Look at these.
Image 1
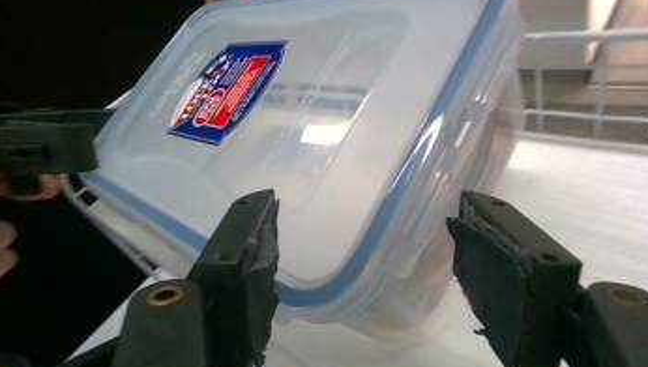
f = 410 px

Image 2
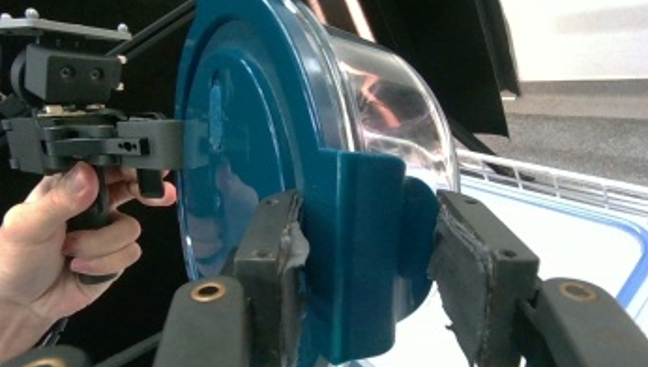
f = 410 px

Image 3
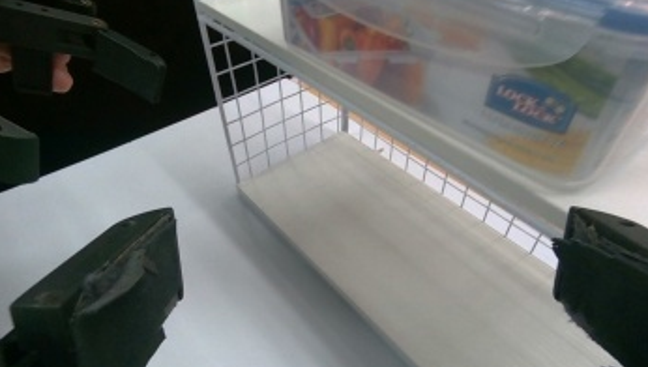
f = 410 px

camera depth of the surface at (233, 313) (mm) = 341
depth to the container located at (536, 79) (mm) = 134
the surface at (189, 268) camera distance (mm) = 377
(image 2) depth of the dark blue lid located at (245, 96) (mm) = 128
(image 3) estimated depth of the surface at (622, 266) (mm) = 71
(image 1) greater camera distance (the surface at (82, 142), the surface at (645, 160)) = surface at (645, 160)
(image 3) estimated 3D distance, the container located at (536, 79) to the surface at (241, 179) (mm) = 370
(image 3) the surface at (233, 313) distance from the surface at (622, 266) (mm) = 314
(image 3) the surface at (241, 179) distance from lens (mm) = 464
